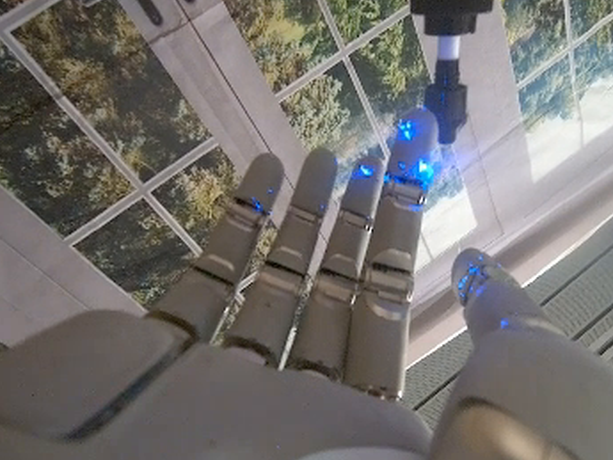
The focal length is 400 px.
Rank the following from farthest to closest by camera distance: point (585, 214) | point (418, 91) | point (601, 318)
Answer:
point (601, 318) > point (585, 214) > point (418, 91)

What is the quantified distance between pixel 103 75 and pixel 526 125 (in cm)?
67.0

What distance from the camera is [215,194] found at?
0.613 m

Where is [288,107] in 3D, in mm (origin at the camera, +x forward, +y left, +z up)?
(595, 19, 158)

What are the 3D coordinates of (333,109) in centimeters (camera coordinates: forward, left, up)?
(61.3, -4.6, 16.4)

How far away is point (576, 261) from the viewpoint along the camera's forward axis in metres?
1.483

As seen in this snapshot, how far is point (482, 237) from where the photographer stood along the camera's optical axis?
2.553 feet

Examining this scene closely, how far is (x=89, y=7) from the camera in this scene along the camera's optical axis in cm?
50.4

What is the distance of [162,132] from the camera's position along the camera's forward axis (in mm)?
567

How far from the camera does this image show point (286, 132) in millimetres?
606

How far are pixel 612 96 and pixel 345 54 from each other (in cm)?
58.3

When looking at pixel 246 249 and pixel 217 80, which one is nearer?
pixel 246 249

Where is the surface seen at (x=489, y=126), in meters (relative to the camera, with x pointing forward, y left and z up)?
(0.691, -0.333, 0.172)

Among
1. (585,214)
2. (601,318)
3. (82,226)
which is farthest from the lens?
(601,318)

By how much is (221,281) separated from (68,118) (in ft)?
1.661

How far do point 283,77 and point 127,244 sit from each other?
0.305 metres

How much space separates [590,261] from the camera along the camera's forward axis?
145.4cm

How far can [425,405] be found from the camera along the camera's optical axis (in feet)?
4.477

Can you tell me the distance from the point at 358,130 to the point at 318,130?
63 mm

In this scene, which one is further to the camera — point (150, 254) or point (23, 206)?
point (150, 254)

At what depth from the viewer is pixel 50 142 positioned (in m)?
0.540

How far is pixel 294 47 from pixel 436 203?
0.345 meters

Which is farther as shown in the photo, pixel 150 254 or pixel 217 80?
pixel 150 254
